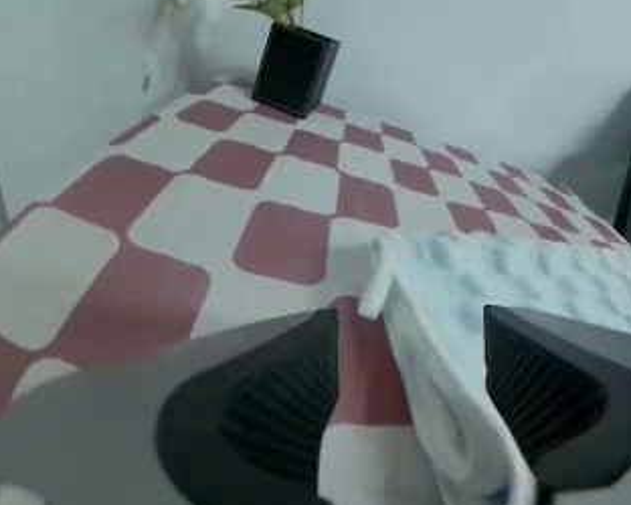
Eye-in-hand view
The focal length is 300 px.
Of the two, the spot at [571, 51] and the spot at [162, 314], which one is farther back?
The spot at [571, 51] lies farther out.
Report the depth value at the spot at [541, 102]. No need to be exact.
19 inches or so.
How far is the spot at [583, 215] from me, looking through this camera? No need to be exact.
18 inches from the camera.
